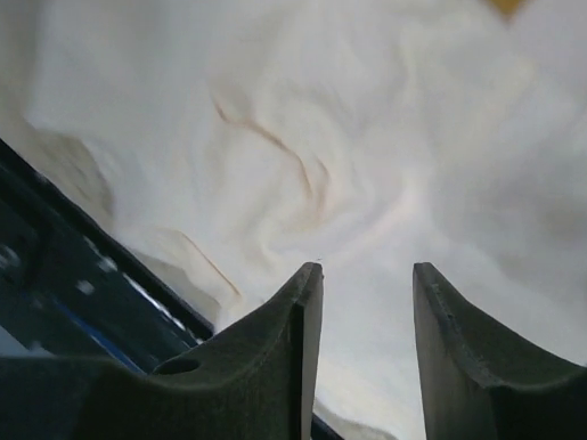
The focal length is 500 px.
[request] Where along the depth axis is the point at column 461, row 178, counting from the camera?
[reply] The point at column 461, row 178 sits about 7.0 inches away.
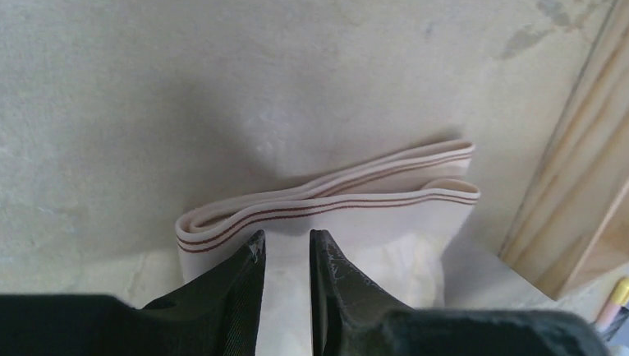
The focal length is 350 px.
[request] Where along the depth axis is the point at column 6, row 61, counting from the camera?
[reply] The point at column 6, row 61 sits about 3.6 inches away.
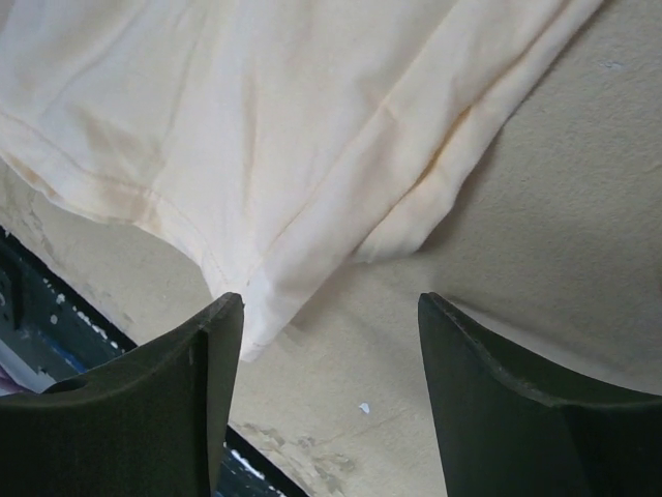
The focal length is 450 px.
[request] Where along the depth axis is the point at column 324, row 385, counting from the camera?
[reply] The point at column 324, row 385 sits about 8.3 inches away.
